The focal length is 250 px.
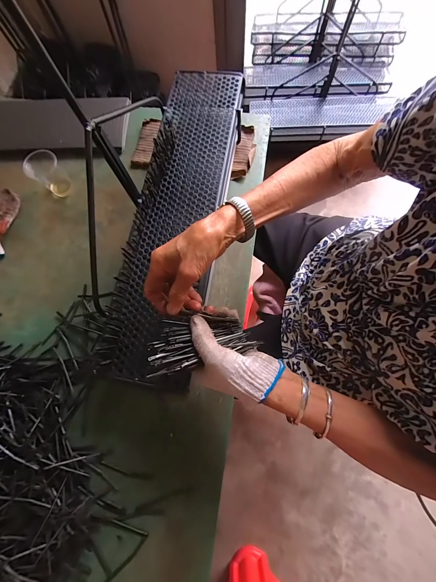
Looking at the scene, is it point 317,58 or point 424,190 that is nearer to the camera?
point 424,190

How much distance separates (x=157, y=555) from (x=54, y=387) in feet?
1.013

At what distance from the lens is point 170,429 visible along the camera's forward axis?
41.8 centimetres

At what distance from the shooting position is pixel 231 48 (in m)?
1.140

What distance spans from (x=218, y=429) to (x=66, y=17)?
145.5 cm

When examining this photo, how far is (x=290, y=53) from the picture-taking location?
3.757ft

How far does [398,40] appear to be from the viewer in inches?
40.71

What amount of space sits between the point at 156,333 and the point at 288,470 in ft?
2.846

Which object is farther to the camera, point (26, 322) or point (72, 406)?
point (26, 322)

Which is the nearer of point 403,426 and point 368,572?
point 403,426

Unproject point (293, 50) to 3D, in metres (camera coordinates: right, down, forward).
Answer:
(0.346, -1.099, 1.128)

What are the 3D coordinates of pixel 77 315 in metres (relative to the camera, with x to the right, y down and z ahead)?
(-0.268, 0.046, 0.469)

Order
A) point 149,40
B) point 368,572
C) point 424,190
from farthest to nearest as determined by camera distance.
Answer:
point 149,40 > point 368,572 > point 424,190

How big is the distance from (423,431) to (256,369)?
175 mm

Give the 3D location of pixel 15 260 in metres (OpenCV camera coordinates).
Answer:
(-0.427, -0.065, 0.518)

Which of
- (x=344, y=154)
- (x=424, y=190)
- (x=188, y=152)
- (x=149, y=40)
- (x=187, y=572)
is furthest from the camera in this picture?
(x=149, y=40)

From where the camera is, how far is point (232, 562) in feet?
2.654

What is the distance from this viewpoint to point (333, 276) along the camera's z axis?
0.397 meters

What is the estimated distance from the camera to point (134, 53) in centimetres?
112.5

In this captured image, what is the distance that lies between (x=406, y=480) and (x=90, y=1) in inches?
61.51

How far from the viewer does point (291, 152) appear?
46.48 inches

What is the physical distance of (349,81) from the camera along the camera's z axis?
1.061 meters

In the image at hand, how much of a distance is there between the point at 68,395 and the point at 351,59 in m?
1.632
